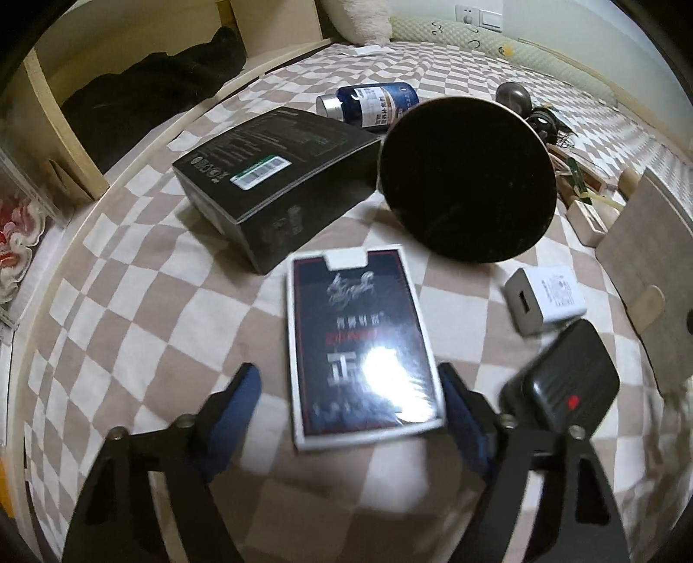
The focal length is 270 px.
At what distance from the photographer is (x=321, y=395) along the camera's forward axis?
9.7 centimetres

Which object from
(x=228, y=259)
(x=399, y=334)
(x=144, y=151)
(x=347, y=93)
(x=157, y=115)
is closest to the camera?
(x=399, y=334)

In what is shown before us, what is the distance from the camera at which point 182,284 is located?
0.451 ft

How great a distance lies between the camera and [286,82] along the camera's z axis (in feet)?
0.99

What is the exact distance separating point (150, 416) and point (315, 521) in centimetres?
9.5

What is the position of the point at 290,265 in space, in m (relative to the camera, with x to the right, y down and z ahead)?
(-0.025, -0.015, 0.125)

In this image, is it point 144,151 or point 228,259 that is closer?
point 228,259

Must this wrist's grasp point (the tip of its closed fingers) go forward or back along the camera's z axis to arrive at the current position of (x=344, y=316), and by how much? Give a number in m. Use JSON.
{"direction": "back", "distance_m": 0.020}

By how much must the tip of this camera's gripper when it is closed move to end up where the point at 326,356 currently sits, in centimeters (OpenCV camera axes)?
(-0.6, -1.1, -2.7)

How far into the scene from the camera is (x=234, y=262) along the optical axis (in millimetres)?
142

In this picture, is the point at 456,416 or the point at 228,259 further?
the point at 228,259

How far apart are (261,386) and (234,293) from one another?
53mm

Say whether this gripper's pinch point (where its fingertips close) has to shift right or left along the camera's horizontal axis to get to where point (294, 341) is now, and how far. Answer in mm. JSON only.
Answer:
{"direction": "left", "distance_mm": 20}

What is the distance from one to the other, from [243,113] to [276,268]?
0.842ft

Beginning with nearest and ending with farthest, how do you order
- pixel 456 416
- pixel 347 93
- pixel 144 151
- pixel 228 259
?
pixel 456 416, pixel 228 259, pixel 347 93, pixel 144 151

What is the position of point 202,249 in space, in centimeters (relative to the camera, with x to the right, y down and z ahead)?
(-8.9, -3.0, 14.9)

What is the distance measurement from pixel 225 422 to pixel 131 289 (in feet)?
0.43

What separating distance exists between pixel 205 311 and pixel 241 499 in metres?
0.10

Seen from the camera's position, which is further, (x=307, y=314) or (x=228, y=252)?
(x=228, y=252)

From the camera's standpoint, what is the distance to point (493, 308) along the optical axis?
13.0 centimetres

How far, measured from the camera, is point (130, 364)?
0.374 ft

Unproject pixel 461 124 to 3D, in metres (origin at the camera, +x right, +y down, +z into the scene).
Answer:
(0.052, -0.077, 0.092)

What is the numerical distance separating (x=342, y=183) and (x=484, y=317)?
0.348 ft

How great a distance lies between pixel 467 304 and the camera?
0.13 m

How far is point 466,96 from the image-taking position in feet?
0.26

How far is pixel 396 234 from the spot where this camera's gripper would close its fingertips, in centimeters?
8.4

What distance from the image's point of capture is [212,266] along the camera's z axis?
142mm
